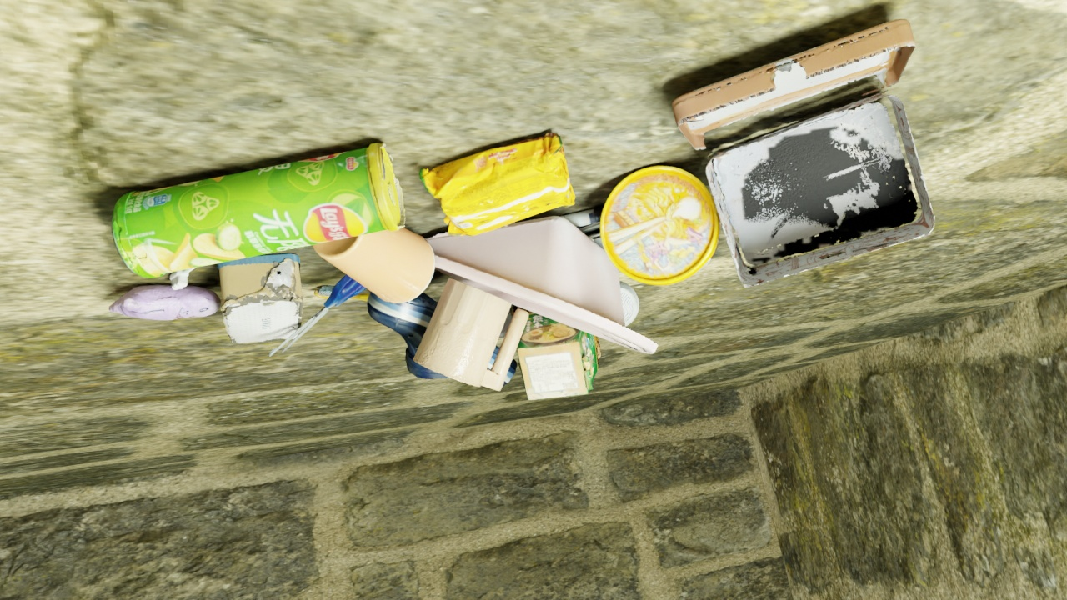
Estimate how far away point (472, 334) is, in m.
0.85
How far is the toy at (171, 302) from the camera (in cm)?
82.7
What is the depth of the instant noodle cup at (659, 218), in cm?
80.8
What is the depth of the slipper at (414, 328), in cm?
98.1
